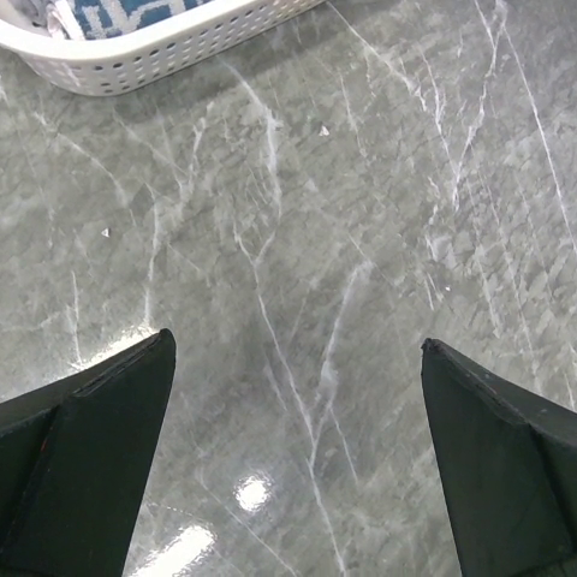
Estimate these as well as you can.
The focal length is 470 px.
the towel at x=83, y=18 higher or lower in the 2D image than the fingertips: Higher.
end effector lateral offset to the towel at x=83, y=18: Left: 128 mm.
